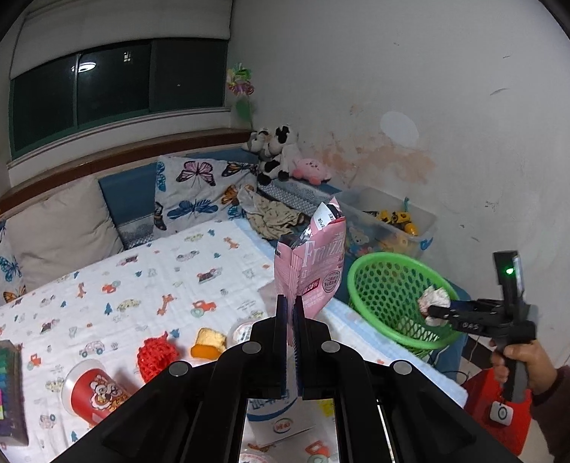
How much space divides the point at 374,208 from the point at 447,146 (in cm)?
48.8

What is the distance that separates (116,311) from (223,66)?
7.374ft

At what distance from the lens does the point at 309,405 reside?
22.5cm

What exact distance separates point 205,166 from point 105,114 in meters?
1.183

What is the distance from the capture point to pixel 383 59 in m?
0.822

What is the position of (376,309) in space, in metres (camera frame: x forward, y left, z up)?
(0.572, -0.247, -0.208)

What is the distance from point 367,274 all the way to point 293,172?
3.043 feet

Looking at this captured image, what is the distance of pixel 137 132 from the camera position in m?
1.428

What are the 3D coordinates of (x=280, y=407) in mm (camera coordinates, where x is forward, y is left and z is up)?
(193, 5, -184)

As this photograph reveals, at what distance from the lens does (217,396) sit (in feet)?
0.168

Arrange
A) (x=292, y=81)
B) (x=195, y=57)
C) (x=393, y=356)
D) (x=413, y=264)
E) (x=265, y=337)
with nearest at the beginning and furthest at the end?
(x=265, y=337) < (x=393, y=356) < (x=413, y=264) < (x=292, y=81) < (x=195, y=57)

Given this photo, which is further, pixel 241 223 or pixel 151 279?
pixel 241 223

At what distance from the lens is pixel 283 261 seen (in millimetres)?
122

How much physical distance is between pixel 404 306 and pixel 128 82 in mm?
2268

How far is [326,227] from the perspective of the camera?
4.59 inches

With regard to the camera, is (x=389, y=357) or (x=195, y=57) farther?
(x=195, y=57)

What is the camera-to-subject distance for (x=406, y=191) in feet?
3.240

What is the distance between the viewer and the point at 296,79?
4.116 ft

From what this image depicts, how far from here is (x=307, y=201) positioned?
1.209 meters

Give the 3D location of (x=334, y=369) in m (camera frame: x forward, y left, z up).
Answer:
(0.069, -0.017, -0.047)

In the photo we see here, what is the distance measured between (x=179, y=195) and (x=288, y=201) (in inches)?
23.11

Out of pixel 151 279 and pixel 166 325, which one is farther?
pixel 151 279

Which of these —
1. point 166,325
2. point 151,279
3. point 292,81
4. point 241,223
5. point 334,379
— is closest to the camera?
point 334,379
